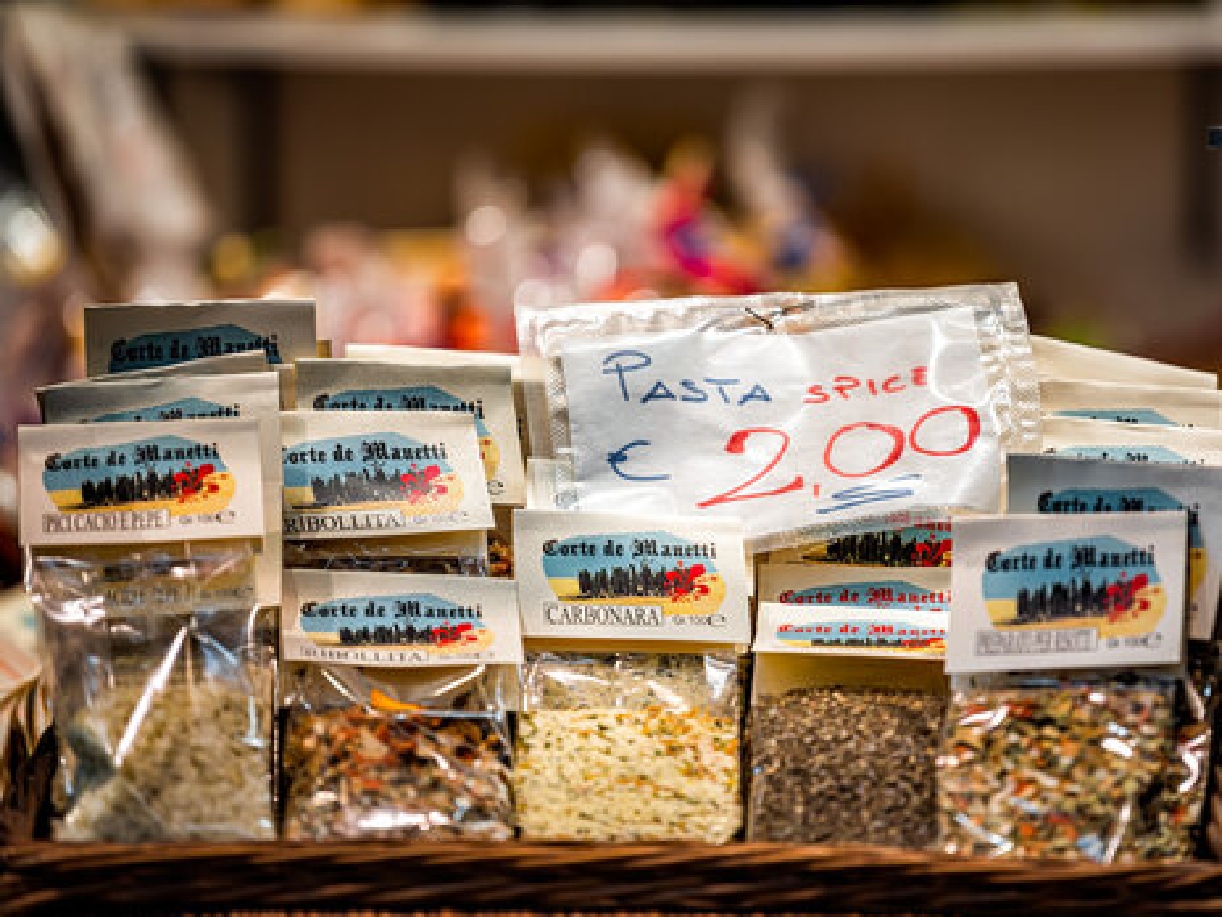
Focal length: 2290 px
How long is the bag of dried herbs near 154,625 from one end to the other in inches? 6.4 inches
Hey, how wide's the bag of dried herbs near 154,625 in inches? 3.3 inches
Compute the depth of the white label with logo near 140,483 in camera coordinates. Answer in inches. 35.5 inches
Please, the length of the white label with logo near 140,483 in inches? 3.7 inches
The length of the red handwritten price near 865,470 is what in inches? 4.9 inches
